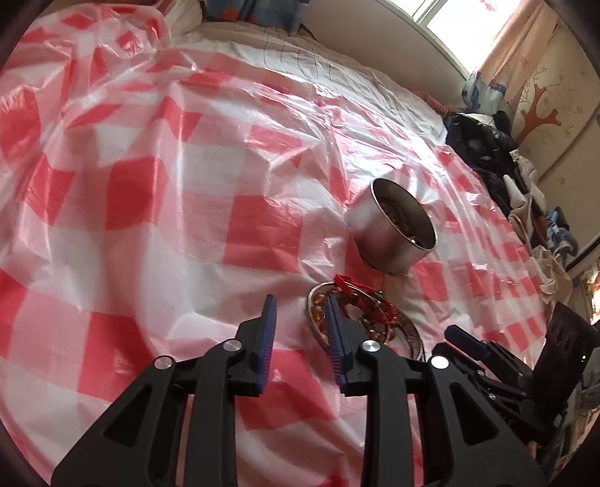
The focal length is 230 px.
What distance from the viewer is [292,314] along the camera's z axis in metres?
0.152

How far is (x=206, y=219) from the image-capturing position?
0.152 metres

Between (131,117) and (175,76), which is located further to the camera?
(175,76)

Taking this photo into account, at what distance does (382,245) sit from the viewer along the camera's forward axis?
20.8 centimetres

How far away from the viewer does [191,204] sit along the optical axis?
15.1 centimetres

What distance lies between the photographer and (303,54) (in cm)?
56.6

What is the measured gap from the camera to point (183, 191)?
15.2cm

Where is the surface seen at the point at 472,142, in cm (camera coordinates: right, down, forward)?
(70.5, -41.3, 67.0)

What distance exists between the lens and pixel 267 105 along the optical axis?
9.96 inches

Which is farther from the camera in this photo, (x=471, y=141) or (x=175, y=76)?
(x=471, y=141)

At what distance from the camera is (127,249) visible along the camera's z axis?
0.110 metres

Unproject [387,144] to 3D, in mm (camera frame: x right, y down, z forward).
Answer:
(178, -199, 407)

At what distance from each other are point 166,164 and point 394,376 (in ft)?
0.613

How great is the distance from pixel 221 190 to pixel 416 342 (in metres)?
0.215

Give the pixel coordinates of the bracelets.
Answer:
(356, 311)

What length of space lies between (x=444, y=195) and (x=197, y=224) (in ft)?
1.454

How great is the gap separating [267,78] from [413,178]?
0.328 meters

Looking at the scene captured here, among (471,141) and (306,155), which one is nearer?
(306,155)
